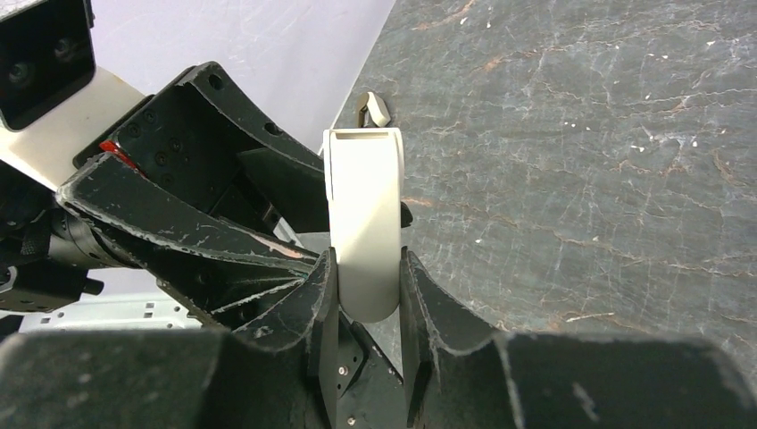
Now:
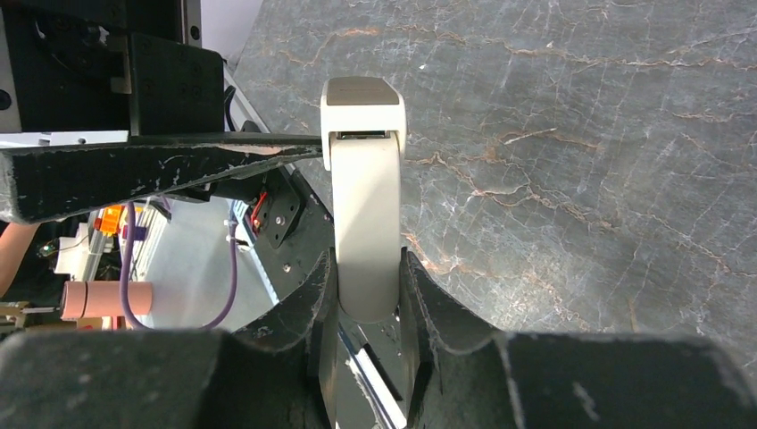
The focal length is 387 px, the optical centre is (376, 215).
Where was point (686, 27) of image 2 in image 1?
[714, 242]
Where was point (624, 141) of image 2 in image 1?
[680, 333]
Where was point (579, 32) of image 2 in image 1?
[621, 232]
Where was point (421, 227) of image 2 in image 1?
hidden
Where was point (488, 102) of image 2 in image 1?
[545, 281]
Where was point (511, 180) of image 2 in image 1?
hidden
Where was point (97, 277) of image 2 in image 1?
hidden
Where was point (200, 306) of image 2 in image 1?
out of view
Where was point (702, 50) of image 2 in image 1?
[733, 263]
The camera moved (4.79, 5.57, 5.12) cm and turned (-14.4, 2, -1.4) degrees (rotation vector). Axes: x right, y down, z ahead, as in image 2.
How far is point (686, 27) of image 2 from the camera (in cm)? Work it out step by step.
Same point in image 1: (714, 242)
Lens distortion: small
Corrected for the turn = (714, 242) rotated by (14.4, -2, 1.4) degrees = (695, 153)
Parallax in y = 153 - 27 = 126 px
Pixels from centre = 153 - 215 = -62 px
Depth = (focal length × move down - pixels from centre × move ahead) / parallax = (387 × 5.57 - (-62) × 5.12) / 126 = (2155.59 - (-317.44)) / 126 = 2473.03 / 126 = 19.6 cm
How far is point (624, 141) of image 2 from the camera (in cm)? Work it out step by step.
Same point in image 1: (680, 333)
Lens distortion: small
Corrected for the turn = (680, 333) rotated by (14.4, -2, 1.4) degrees = (645, 237)
Parallax in y = 237 - 141 = 96 px
Pixels from centre = 237 - 215 = 22 px
Depth = (focal length × move down - pixels from centre × move ahead) / parallax = (387 × 5.57 - 22 × 5.12) / 96 = (2155.59 - 112.64) / 96 = 2042.95 / 96 = 21.3 cm
